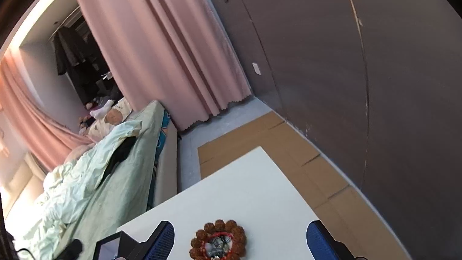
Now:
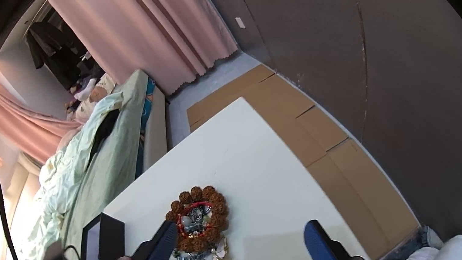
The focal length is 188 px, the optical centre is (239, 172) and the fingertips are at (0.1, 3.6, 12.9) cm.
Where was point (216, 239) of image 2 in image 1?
out of view
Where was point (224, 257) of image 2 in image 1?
out of view
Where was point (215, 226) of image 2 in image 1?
[236, 252]
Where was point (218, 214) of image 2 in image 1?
[240, 243]
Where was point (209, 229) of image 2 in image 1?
[231, 255]
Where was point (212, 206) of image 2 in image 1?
[234, 236]
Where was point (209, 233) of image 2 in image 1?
[232, 258]
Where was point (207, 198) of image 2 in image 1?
[230, 230]
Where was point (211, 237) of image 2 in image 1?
out of view
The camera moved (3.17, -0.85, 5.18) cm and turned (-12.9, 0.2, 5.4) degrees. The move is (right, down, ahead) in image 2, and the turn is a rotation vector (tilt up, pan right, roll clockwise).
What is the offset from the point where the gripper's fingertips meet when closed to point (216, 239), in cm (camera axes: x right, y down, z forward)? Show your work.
In image 1: out of view, so can't triangulate
Depth by eye ≈ 20.3 cm
Right of the camera ≈ -2.6 cm
Down from the camera ≈ 7.6 cm
From the fingertips = (right, down, depth) - fingertips = (-2.6, 7.6, 20.3) - (0.1, 3.6, 12.9) = (-2.7, 4.0, 7.4) cm
Is that point where the fingertips would close? no
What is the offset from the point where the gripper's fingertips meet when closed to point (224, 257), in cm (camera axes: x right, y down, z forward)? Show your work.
In image 1: out of view, so can't triangulate
Depth by eye ≈ 20.3 cm
Right of the camera ≈ -1.7 cm
Down from the camera ≈ 9.9 cm
From the fingertips = (right, down, depth) - fingertips = (-1.7, 9.9, 20.3) - (0.1, 3.6, 12.9) = (-1.8, 6.3, 7.4) cm
Is that point where the fingertips would close? no
